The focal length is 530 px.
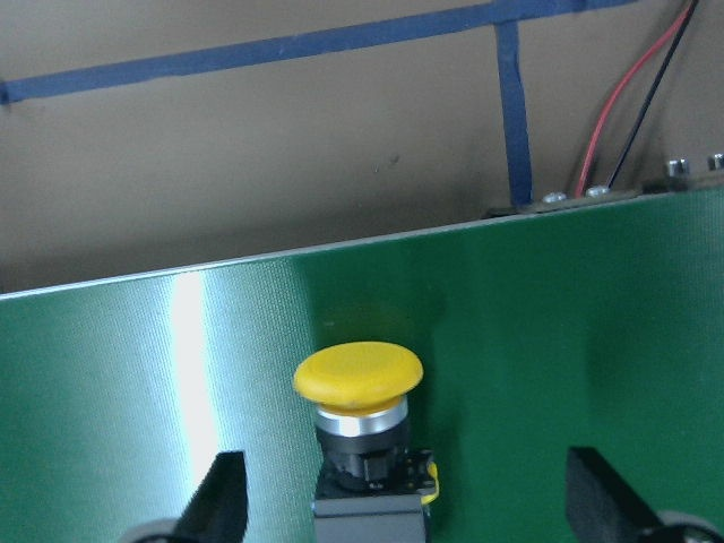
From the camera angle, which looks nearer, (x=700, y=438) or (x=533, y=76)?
(x=700, y=438)

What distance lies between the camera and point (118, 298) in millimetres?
184

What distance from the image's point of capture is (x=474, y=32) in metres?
0.235

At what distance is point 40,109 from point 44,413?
0.146m

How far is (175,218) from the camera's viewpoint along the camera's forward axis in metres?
0.251

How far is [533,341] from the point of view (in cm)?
17.7

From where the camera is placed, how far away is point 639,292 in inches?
6.80

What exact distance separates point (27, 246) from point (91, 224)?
0.035 meters

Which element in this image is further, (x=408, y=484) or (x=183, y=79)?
(x=183, y=79)

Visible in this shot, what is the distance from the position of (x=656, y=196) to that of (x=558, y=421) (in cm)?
8.1

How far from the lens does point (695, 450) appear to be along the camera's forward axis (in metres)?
0.179

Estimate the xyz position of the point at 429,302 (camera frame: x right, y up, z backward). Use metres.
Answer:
(0.022, -0.010, -0.177)

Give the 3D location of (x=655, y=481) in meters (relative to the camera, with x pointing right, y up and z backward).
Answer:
(0.100, -0.072, -0.181)

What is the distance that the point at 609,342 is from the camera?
17.6cm

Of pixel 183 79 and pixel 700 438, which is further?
pixel 183 79

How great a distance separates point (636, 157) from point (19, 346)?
0.864 feet

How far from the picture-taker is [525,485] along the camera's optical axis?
0.603ft
